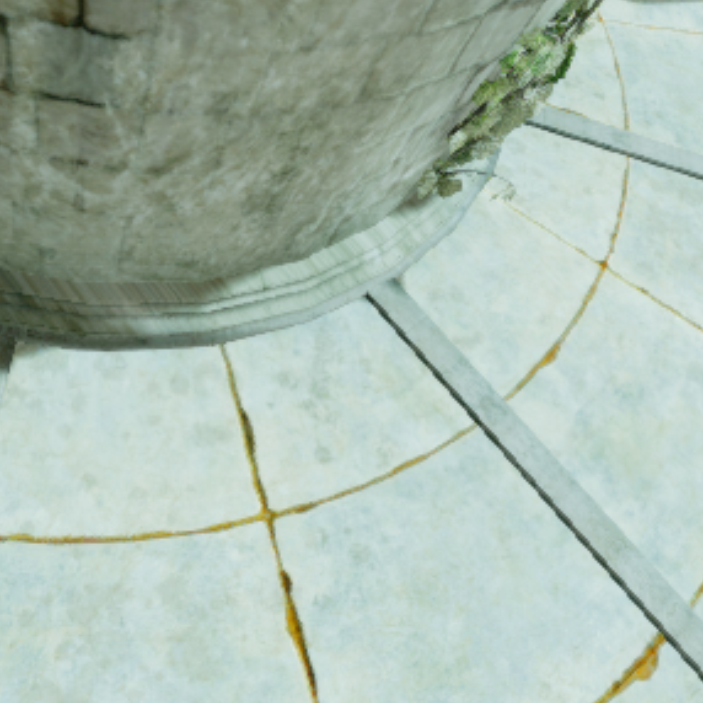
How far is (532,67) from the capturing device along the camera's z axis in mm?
3962

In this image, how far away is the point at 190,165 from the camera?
332 cm

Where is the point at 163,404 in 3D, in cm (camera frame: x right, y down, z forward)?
(-103, 26, 423)

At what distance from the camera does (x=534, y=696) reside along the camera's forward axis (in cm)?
435

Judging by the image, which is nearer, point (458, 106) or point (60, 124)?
point (60, 124)

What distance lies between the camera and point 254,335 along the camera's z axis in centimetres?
455

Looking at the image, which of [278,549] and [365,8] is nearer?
[365,8]

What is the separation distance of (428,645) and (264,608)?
0.86 m

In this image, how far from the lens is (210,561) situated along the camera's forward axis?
4026 mm

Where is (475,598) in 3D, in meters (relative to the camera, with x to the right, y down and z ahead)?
(0.60, 1.23, 4.43)

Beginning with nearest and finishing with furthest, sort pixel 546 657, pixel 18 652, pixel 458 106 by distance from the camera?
pixel 18 652, pixel 458 106, pixel 546 657

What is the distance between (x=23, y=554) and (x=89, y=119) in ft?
6.88

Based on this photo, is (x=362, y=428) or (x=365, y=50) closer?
(x=365, y=50)

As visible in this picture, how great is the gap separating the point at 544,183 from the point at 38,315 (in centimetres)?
370

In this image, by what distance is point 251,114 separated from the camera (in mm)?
3078

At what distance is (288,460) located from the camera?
4.36 meters

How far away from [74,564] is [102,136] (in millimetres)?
2048

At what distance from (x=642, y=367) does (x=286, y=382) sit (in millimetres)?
2417

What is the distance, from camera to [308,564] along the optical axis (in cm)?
419

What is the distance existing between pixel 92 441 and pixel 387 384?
171 centimetres

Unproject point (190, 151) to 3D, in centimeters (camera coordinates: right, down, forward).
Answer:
(-70, -87, 322)

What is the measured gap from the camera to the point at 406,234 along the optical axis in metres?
5.07

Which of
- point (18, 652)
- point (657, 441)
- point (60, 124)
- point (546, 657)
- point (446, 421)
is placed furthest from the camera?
point (657, 441)
